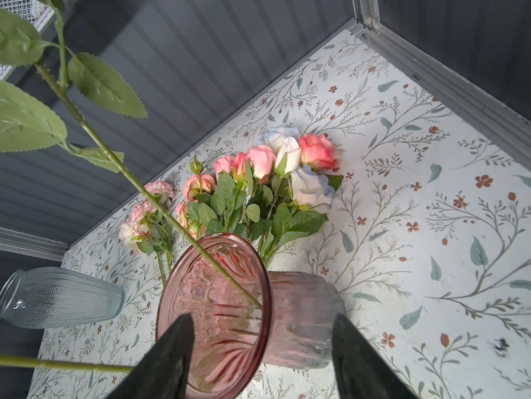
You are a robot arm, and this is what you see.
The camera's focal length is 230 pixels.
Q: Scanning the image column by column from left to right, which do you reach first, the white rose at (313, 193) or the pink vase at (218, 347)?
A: The pink vase.
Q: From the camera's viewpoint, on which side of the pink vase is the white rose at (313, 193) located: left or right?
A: Right.
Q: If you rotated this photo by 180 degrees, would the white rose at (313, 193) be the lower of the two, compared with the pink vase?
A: Yes.
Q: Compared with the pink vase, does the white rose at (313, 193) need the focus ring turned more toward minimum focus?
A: No.
